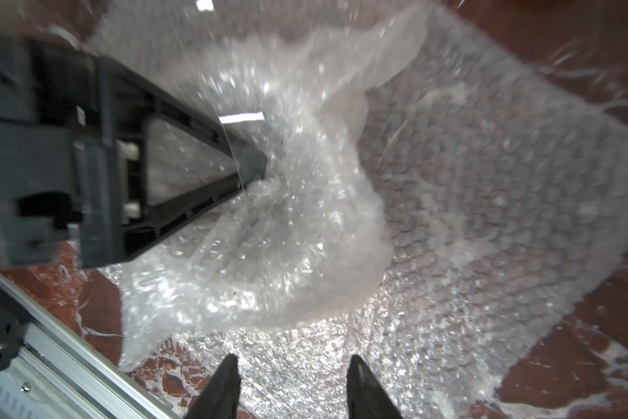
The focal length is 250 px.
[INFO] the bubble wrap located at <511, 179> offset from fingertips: 5.6 inches to the right, 1.5 inches up, 3.8 inches forward
